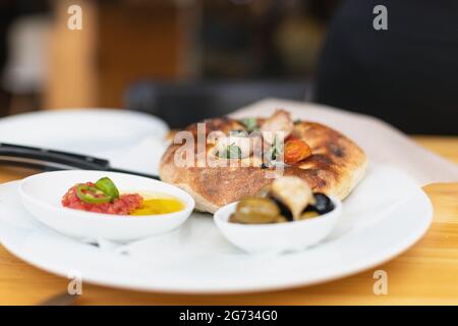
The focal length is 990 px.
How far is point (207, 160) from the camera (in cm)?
67.8
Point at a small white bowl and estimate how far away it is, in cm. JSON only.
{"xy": [99, 223], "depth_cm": 57.8}
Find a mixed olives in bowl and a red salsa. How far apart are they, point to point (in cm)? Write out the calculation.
Mixed olives in bowl: at (279, 218), depth ≈ 57.6 cm
Red salsa: at (107, 207), depth ≈ 60.5 cm
Gap across the image ≈ 10.4 cm
Depth gap = 60.5 - 57.6 = 2.9 cm
Straight-line distance = sqrt(gap across the image^2 + depth gap^2) = sqrt(10.4^2 + 2.9^2) = 10.8 cm
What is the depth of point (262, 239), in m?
0.559
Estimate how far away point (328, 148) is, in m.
0.716
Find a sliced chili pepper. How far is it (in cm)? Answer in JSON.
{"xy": [92, 195], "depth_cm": 60.8}
